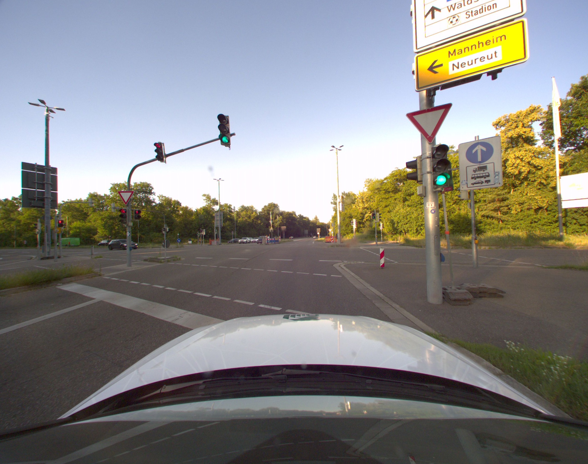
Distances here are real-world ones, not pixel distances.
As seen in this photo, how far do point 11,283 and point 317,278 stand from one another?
9086 millimetres

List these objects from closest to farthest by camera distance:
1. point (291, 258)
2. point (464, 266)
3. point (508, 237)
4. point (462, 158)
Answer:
point (462, 158) → point (464, 266) → point (291, 258) → point (508, 237)

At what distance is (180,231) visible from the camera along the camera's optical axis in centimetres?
6334

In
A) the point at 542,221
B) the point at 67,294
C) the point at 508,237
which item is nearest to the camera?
the point at 67,294

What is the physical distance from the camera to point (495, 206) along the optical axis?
111ft

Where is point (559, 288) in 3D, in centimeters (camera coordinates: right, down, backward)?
(601, 132, -507)

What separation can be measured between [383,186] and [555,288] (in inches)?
1993

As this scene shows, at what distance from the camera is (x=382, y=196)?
50012 mm

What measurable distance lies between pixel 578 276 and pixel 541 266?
2352 mm

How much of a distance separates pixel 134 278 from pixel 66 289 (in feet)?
6.13

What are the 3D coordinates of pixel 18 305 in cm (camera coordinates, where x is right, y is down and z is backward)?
(-660, 174, -519)

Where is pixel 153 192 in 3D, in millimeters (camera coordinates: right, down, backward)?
(-45777, -11999, -69471)

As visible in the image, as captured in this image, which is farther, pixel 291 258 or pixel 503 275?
pixel 291 258

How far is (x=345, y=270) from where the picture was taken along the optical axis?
874 centimetres

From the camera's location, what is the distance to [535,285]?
5.44 metres

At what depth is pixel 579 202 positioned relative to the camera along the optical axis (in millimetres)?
14091

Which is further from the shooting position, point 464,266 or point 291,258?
point 291,258

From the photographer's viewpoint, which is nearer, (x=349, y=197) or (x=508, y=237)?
(x=508, y=237)

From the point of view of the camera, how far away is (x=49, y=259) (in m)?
19.3

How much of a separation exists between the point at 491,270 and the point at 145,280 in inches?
473

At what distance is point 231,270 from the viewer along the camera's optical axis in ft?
30.7

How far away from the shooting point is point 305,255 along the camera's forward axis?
1444 cm

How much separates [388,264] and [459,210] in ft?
113
